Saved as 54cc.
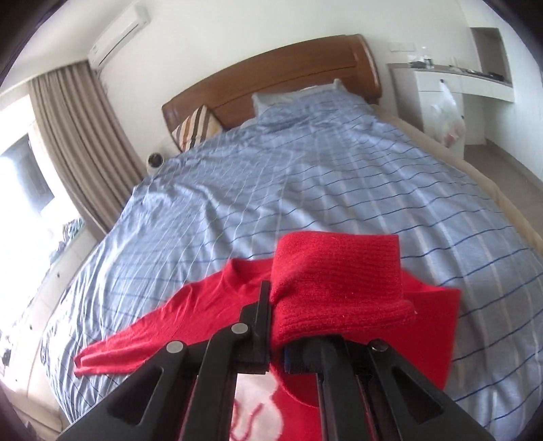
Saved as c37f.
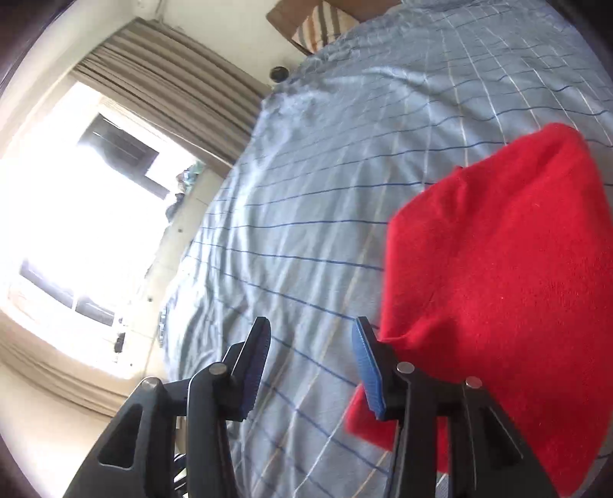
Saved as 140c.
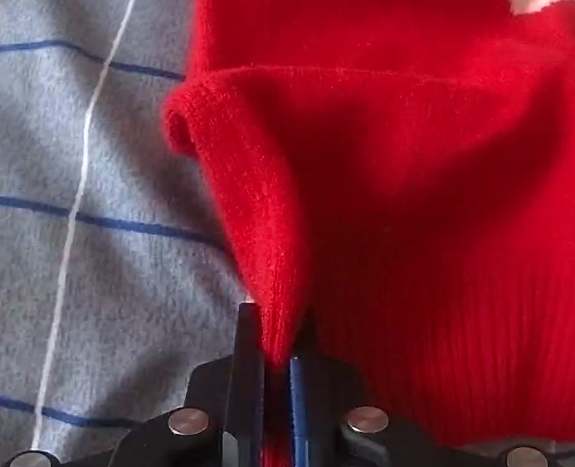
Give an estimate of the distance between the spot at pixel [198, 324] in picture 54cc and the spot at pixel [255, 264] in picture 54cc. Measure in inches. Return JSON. {"estimate_in": 6}
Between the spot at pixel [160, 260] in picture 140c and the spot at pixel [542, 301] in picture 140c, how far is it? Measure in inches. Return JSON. {"estimate_in": 4}
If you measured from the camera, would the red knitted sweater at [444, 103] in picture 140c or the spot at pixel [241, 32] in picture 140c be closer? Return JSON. {"estimate": "red knitted sweater at [444, 103] in picture 140c"}
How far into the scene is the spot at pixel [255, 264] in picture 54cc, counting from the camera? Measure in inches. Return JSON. {"estimate_in": 14}
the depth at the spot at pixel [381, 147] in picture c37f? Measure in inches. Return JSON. {"estimate_in": 11}
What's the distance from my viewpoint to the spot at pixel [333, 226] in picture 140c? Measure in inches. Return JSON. {"estimate_in": 5}
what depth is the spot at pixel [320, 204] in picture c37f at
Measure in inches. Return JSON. {"estimate_in": 12}
